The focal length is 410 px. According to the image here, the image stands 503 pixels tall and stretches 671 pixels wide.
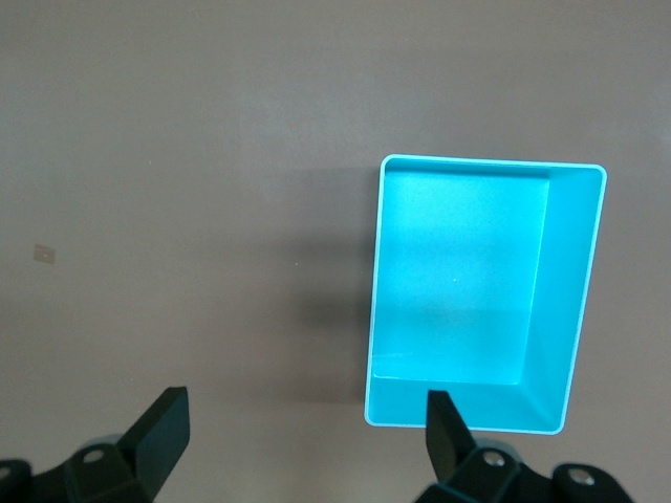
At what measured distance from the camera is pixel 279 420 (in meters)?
0.602

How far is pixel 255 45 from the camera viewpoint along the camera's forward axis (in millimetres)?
504

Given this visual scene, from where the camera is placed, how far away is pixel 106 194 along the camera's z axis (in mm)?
544

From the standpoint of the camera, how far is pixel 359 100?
0.513 m

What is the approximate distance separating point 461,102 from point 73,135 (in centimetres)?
50.7

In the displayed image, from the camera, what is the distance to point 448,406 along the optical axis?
13.2 cm

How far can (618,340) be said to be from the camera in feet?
1.854

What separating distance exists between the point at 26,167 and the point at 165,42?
253mm

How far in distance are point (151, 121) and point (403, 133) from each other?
327 mm

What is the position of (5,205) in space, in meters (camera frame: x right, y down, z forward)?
(-0.455, -0.065, 0.550)

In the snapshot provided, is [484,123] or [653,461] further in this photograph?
[653,461]

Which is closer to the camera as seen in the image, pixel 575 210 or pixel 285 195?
pixel 575 210

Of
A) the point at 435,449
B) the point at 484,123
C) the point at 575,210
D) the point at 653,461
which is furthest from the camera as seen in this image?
the point at 653,461

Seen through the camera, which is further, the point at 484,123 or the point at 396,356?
the point at 396,356

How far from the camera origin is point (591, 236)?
1.442 feet

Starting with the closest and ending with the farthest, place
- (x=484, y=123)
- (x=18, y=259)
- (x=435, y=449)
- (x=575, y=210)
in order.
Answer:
(x=435, y=449) < (x=575, y=210) < (x=484, y=123) < (x=18, y=259)

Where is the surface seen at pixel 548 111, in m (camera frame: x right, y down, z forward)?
(0.267, -0.180, 0.510)

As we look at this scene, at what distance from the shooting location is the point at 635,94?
19.84 inches

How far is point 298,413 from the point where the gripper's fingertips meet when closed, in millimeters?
473

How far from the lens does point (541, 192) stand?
1.735 ft

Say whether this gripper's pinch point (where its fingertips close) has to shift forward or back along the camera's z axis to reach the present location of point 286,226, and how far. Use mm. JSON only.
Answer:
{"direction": "forward", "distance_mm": 383}

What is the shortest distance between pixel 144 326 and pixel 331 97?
41.0cm

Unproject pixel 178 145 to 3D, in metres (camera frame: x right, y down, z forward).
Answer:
(-0.209, -0.142, 0.529)

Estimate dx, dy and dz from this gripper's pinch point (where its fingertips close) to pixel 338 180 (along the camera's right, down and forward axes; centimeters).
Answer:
(1.1, -15.5, 36.9)

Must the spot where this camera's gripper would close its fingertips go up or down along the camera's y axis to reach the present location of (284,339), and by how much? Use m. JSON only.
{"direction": "down", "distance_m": 0.062}

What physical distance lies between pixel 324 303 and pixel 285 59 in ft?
1.057

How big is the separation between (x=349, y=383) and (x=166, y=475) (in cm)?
47.9
